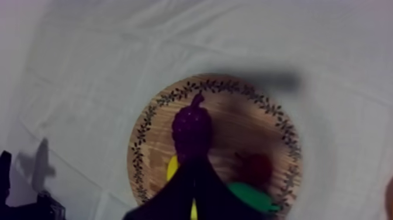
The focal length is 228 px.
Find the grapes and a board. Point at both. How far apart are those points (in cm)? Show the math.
Grapes: pixel (192, 128), depth: about 36.2 cm
Board: pixel (275, 117), depth: about 35.0 cm
Offset in the image plane: about 13.3 cm
Depth offset = 36.2 - 35.0 = 1.2 cm
Straight-line distance = sqrt(offset in the image plane^2 + depth offset^2) = sqrt(13.3^2 + 1.2^2) = 13.4 cm
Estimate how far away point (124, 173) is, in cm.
42.5
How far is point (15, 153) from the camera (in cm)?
55.4
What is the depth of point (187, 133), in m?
0.362
